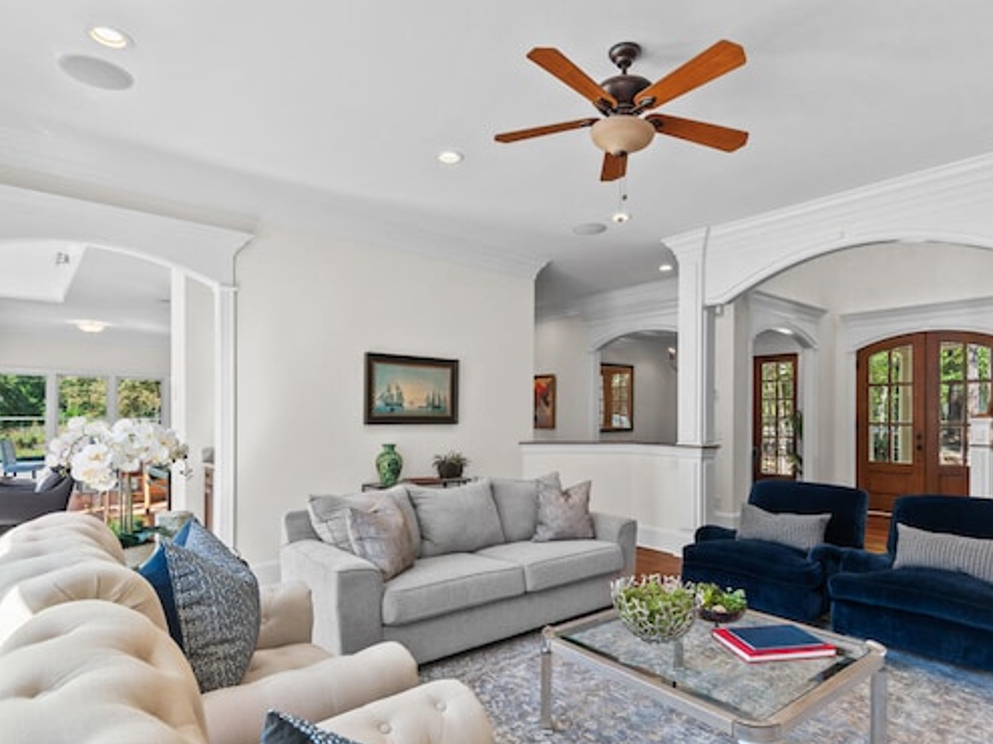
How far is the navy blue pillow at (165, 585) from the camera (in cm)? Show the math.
Edges: (190, 518), (185, 652)
Real size ≈ 37.2 cm
Size in the image = √((190 - 185)² + (652 - 518)²) = 134 px
Focal length ≈ 620 px
Depth = focal length · real size / size in the image = 620 · 37.2 / 134 = 172.1 cm
